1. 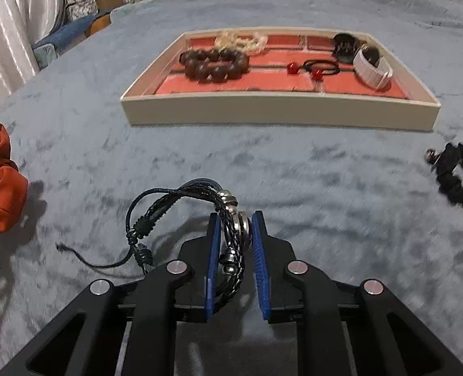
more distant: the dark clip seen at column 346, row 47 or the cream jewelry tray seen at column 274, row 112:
dark clip
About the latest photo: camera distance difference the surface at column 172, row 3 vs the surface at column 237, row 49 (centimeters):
51
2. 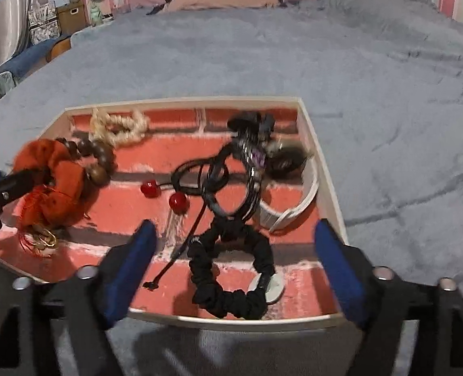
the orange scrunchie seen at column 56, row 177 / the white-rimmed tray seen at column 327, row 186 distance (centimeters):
24
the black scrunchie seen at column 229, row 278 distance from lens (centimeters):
17
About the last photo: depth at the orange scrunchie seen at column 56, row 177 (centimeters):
19
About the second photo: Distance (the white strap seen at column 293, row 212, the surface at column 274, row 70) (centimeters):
34
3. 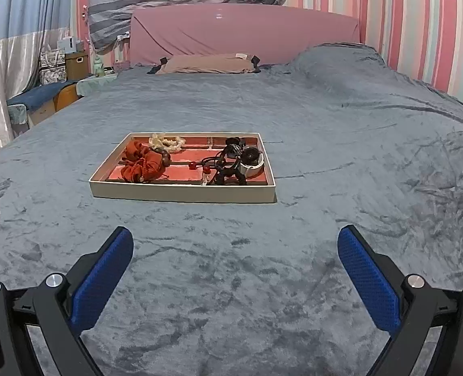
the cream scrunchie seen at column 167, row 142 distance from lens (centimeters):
58
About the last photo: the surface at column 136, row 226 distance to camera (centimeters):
36
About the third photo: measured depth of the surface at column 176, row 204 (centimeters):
41
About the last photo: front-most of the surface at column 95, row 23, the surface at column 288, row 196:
surface at column 288, row 196
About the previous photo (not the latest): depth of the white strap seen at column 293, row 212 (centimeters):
18
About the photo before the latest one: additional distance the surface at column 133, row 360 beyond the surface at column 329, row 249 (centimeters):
3
